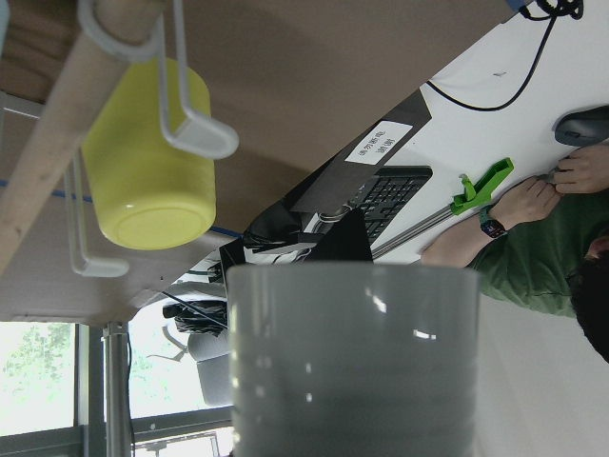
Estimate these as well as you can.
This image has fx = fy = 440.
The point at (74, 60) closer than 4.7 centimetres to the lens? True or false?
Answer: False
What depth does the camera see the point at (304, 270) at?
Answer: About 10 centimetres
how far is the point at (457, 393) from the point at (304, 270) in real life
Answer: About 5 centimetres
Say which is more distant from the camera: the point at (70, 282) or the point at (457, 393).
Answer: The point at (70, 282)
